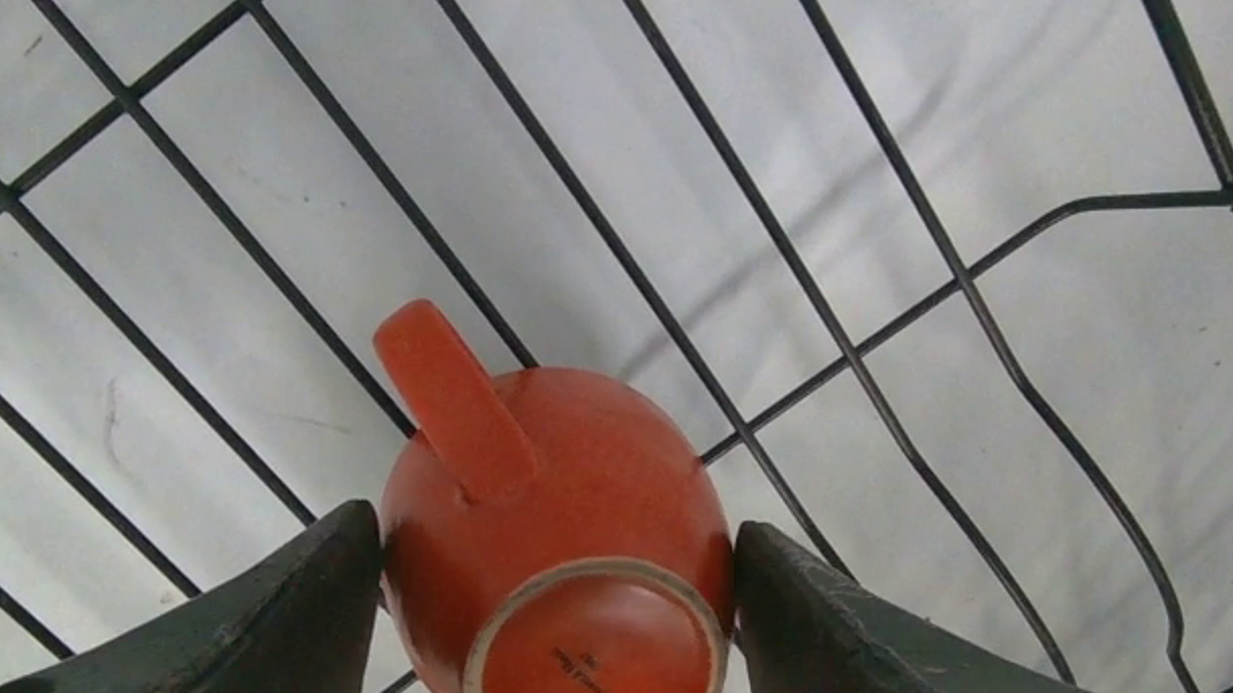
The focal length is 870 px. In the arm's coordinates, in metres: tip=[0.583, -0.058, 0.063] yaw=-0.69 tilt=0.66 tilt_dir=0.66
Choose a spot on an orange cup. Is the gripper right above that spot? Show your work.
Orange cup: pixel (560, 556)
Going straight down, the gripper lands at: (553, 543)
Gap right in the picture ≈ -0.005 m
Gap up in the picture ≈ 0.010 m
Picture right, in the arm's axes = (cos(yaw), sin(yaw)) = (cos(-0.69), sin(-0.69)) = (0.771, -0.637)
Picture up, in the arm's axes = (-sin(yaw), cos(yaw)) = (0.637, 0.771)
Move = gap right · picture right + gap up · picture up = -0.005 · (0.771, -0.637) + 0.010 · (0.637, 0.771) = (0.003, 0.011) m
Target = tip + move = (0.583, -0.058) + (0.003, 0.011) = (0.586, -0.047) m
Distance to move = √(0.003² + 0.011²) = 0.011 m
Lined up (within 0.02 m)? 0.011 < 0.02, so yes
